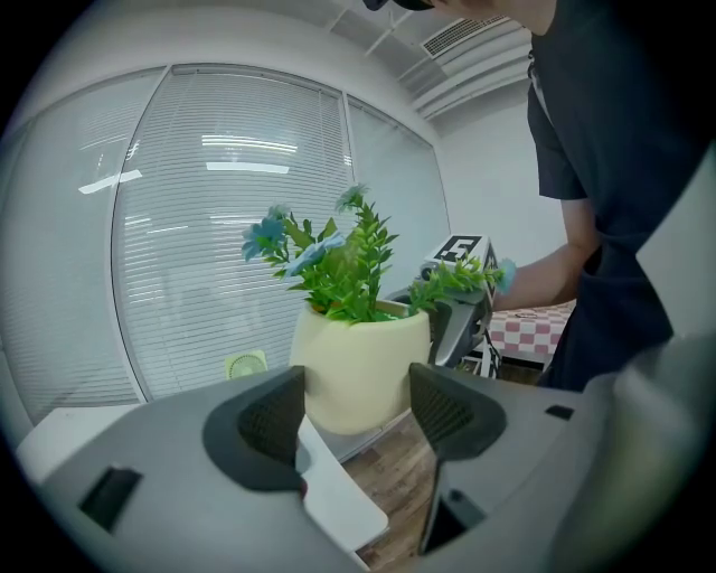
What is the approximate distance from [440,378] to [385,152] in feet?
3.784

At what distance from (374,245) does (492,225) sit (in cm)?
148.1

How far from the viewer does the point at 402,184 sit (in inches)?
36.06

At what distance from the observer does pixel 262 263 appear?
515 millimetres

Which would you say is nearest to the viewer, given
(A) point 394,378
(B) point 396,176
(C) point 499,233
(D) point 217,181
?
(A) point 394,378

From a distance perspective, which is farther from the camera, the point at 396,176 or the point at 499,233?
the point at 499,233

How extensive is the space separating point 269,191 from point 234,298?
0.385 meters

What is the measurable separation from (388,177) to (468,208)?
77.6 cm

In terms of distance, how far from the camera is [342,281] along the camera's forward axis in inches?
3.42

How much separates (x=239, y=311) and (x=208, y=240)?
0.249m

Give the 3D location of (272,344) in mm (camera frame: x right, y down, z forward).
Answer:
(-298, 197, 535)

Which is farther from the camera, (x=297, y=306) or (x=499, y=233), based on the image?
(x=499, y=233)

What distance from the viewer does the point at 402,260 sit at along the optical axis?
0.898m

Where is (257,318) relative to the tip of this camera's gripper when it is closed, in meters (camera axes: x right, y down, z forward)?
(-0.342, 0.049, 0.400)

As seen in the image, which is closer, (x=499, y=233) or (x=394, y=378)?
(x=394, y=378)

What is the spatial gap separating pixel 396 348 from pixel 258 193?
65.5cm

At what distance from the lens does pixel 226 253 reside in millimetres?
448

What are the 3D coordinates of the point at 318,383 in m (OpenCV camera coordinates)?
(-0.021, 0.052, 0.083)

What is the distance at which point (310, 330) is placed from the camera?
8.6 cm

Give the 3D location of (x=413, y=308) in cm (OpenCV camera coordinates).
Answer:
(3.4, 1.3, 10.0)

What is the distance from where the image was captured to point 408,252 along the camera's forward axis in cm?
93.3

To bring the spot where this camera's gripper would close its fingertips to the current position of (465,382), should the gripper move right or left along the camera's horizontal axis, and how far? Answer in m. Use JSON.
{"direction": "right", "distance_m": 0.035}

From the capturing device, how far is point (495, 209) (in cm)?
102.0

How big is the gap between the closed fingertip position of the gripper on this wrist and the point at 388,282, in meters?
0.744

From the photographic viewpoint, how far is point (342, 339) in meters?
0.077

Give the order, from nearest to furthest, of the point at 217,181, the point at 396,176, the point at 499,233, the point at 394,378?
the point at 394,378, the point at 217,181, the point at 396,176, the point at 499,233

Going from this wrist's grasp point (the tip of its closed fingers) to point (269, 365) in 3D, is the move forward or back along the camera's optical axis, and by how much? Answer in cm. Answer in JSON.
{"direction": "forward", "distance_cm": 41.4}
